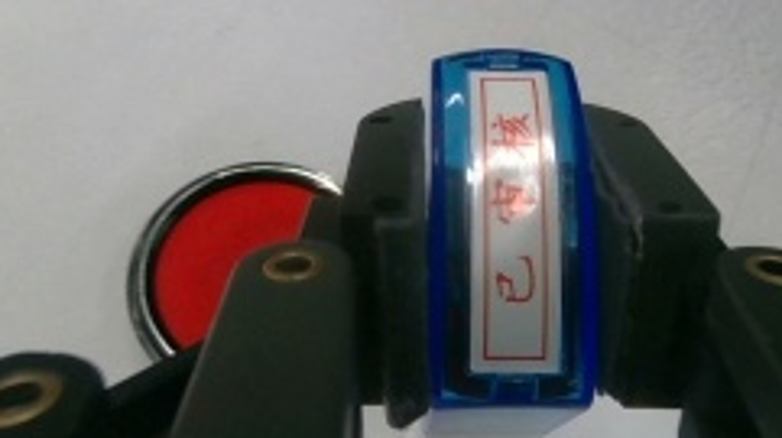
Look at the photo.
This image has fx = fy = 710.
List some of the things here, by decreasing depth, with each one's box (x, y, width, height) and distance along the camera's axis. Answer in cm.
- round red ink pad: [127, 162, 214, 198], 18.3 cm
- clear blue plastic object: [428, 49, 172, 386], 9.3 cm

